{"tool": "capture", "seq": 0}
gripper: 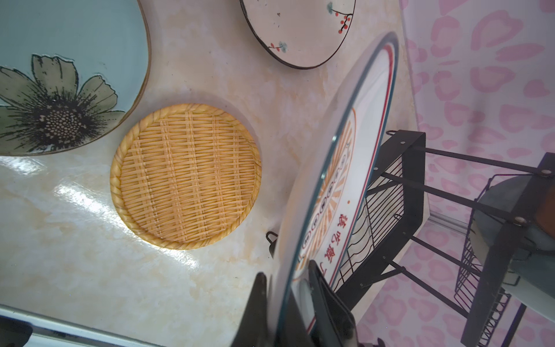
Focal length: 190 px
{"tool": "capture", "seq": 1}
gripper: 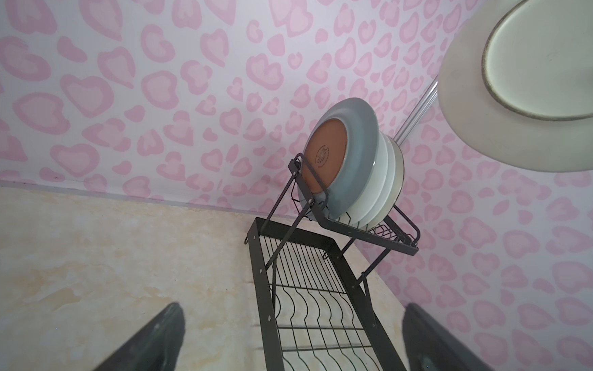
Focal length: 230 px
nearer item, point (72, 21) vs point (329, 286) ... Point (72, 21)
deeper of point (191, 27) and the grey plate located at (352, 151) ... Point (191, 27)
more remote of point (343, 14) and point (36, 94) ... Point (343, 14)
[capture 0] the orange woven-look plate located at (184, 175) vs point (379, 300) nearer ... The orange woven-look plate located at (184, 175)
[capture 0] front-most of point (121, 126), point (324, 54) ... Point (121, 126)
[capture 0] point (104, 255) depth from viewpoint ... 23.4 centimetres
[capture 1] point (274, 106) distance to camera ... 60.6 centimetres
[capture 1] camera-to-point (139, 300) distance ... 36.4 centimetres
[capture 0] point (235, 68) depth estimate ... 25.6 centimetres
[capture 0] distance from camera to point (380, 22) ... 36.8 centimetres
